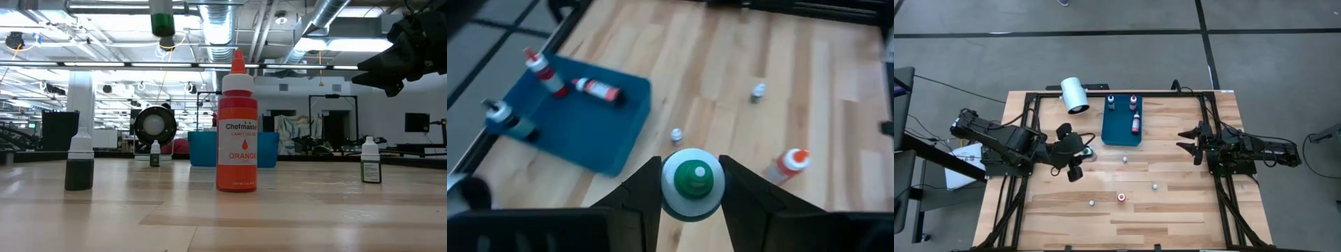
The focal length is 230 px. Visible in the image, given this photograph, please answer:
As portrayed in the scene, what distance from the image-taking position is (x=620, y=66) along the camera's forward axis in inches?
20.53

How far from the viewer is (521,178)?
411 millimetres

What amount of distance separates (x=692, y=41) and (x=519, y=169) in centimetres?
45.9

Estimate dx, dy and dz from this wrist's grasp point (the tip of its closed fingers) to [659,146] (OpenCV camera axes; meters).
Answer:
(-0.035, 0.014, 0.315)

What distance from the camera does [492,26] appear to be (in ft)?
6.294

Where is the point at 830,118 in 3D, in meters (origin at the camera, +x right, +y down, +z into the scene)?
(0.301, -0.021, 0.428)

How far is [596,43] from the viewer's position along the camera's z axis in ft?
1.838

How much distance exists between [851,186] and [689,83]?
1.120 feet

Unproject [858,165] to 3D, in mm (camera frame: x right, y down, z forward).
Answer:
(320, 63, 384)

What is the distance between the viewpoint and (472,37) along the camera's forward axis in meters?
1.870

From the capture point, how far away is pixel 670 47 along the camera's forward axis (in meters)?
0.540

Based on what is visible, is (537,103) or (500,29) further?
(500,29)

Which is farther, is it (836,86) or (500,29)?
(500,29)

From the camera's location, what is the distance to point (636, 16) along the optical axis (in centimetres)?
59.9

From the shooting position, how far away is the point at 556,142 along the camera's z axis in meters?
0.441

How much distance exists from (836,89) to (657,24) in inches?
17.10

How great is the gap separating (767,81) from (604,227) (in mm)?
500

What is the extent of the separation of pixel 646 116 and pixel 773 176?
0.246 metres

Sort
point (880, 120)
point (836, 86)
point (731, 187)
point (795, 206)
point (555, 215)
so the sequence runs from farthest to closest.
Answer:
1. point (836, 86)
2. point (880, 120)
3. point (731, 187)
4. point (795, 206)
5. point (555, 215)

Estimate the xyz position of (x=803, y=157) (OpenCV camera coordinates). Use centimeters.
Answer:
(16.7, 3.6, 28.5)

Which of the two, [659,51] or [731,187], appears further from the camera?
[659,51]

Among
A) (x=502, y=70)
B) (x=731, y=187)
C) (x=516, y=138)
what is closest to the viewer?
(x=731, y=187)

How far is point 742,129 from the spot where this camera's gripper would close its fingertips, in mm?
344

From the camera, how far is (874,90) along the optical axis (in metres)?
0.448

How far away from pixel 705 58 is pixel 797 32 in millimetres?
232

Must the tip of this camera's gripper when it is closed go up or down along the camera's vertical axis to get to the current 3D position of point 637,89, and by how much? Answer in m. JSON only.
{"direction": "up", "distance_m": 0.096}

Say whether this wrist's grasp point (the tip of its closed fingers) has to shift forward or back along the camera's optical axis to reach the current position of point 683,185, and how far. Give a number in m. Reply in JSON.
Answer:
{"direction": "back", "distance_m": 0.024}
